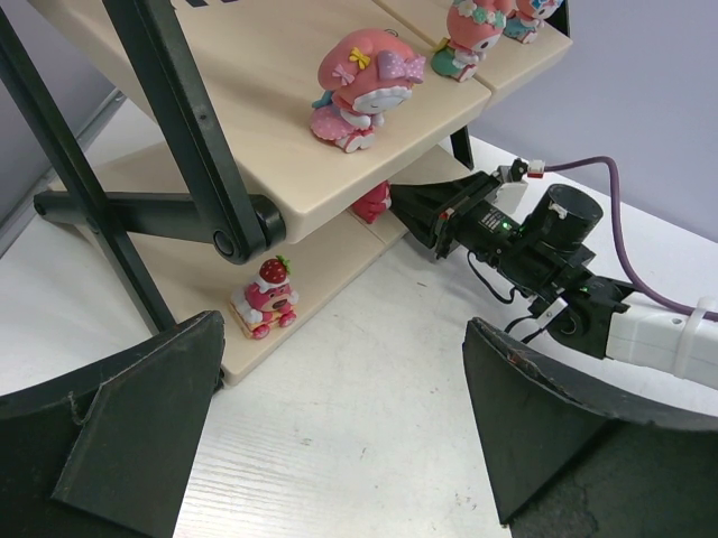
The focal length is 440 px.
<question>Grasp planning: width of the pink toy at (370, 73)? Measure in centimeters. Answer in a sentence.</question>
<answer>The pink toy at (370, 73) has a width of 3.3 centimeters.</answer>
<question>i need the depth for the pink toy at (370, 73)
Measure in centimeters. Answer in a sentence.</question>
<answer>Along the camera's viewing axis, the pink toy at (370, 73) is 17.7 centimeters out.</answer>
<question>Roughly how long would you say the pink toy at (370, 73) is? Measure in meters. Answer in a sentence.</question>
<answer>Measured end to end, the pink toy at (370, 73) is approximately 0.056 meters.</answer>
